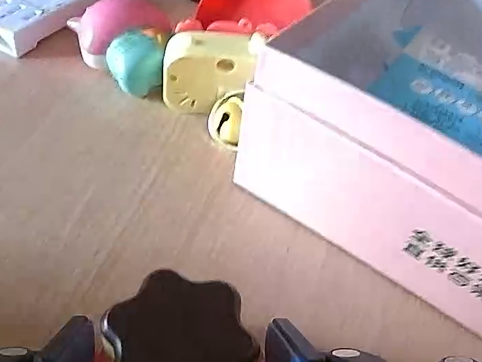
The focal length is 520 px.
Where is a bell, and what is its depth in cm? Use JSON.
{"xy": [226, 115], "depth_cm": 22.4}
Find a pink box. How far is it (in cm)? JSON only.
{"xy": [433, 215], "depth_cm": 16.0}
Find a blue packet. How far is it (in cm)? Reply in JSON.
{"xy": [444, 84], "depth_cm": 19.8}
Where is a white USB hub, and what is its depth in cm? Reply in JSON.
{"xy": [32, 11], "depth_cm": 27.4}
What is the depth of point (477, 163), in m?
0.138
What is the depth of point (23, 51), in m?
0.273
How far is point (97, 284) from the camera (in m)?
0.184
